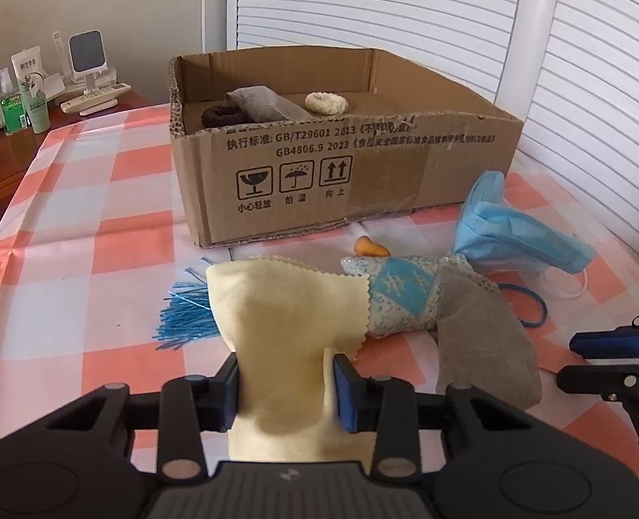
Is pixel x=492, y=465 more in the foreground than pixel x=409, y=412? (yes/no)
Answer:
yes
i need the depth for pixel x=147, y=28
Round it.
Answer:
In this image, the depth of pixel x=147, y=28 is roughly 70cm.
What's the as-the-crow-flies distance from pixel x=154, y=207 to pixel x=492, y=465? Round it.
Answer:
A straight line from pixel x=154, y=207 to pixel x=492, y=465 would be 25cm long.
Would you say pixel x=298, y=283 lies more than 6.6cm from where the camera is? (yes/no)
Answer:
yes
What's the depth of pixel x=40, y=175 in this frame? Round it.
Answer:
Measured from the camera, pixel x=40, y=175 is 26cm away.
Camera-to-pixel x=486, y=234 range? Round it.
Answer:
The distance between the lens and pixel x=486, y=234 is 19cm.
